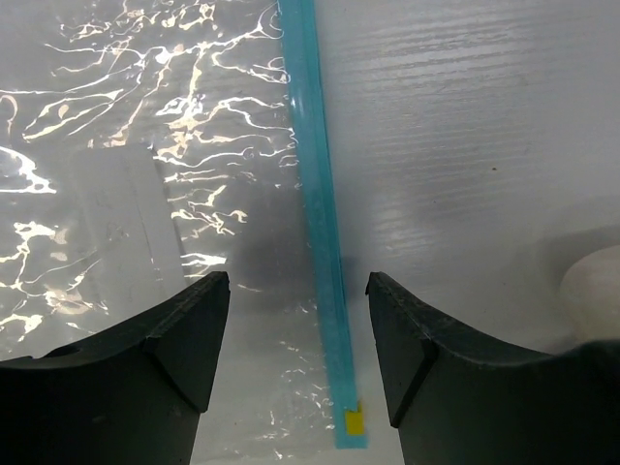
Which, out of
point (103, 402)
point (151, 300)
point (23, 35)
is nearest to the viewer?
point (103, 402)

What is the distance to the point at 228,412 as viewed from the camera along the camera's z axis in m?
0.190

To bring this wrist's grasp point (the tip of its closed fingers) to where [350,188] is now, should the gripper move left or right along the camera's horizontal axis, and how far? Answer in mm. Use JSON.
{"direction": "right", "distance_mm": 21}

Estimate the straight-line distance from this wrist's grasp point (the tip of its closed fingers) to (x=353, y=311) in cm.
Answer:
3.7

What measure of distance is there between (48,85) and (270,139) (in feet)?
0.272

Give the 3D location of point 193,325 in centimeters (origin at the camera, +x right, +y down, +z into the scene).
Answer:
(-3.5, 2.6, 11.1)

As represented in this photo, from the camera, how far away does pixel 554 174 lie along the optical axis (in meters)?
0.152

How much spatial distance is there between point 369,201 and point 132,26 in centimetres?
10.7

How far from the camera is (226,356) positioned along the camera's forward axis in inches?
7.03

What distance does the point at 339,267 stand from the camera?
0.540ft

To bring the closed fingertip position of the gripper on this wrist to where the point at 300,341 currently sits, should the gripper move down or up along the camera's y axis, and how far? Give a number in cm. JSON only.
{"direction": "down", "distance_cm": 3.2}

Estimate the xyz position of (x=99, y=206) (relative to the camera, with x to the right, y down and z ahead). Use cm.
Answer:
(-8.7, -1.3, 15.3)

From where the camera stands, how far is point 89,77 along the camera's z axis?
0.137 meters

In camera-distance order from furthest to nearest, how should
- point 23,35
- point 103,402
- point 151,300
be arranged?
point 151,300, point 23,35, point 103,402

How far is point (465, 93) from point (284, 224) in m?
0.086

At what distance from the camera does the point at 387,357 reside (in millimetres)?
123

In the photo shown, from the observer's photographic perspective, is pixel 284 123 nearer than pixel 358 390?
Yes

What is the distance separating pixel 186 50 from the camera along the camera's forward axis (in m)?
0.135

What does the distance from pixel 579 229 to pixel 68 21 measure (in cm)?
21.4

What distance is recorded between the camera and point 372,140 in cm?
14.7

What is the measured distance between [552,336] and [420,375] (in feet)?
0.425

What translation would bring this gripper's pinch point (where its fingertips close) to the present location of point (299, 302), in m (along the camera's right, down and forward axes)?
(0.000, 0.013, 0.020)

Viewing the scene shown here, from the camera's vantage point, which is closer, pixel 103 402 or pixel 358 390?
pixel 103 402

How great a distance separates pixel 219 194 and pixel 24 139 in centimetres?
7.6

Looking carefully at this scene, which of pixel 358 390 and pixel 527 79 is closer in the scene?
pixel 527 79

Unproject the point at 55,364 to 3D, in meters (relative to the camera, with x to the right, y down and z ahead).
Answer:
(-0.041, 0.020, 0.060)

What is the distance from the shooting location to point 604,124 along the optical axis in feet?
0.480
